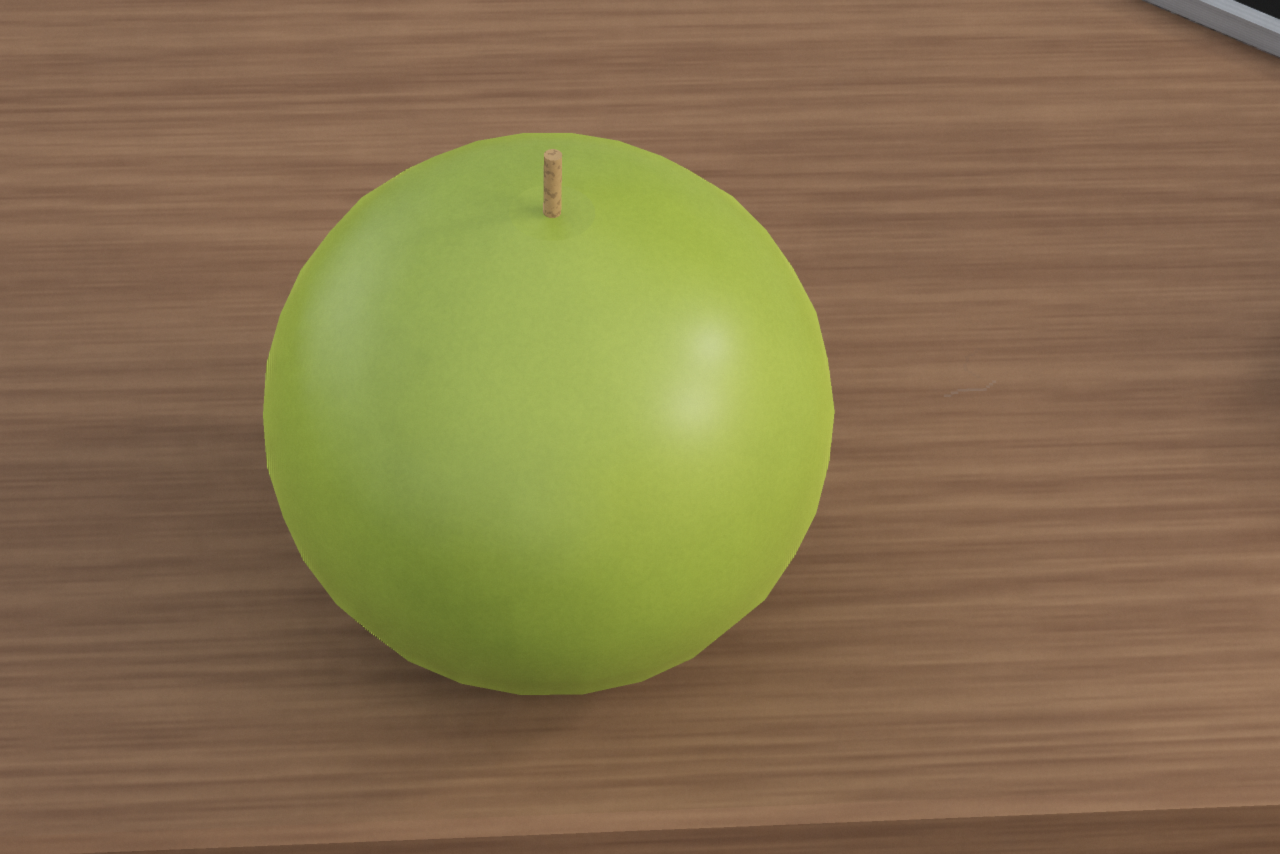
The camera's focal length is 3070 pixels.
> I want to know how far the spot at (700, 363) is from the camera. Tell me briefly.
Roughly 16.4 inches from the viewpoint.
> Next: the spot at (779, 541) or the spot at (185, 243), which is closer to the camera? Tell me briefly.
Should be the spot at (779, 541).
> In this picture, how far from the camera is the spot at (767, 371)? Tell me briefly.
16.7 inches from the camera.
